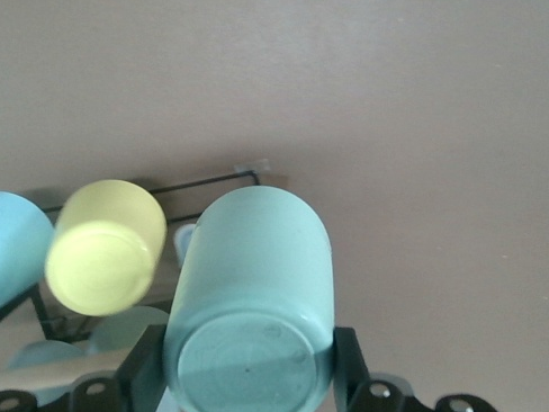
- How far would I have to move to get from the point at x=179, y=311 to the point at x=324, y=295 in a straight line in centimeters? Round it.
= 5
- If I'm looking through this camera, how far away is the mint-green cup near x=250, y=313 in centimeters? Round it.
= 14
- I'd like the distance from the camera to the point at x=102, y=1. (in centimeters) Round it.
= 35
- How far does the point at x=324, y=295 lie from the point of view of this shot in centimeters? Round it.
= 16
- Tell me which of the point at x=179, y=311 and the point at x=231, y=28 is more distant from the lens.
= point at x=231, y=28
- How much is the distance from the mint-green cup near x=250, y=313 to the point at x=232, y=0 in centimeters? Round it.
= 30
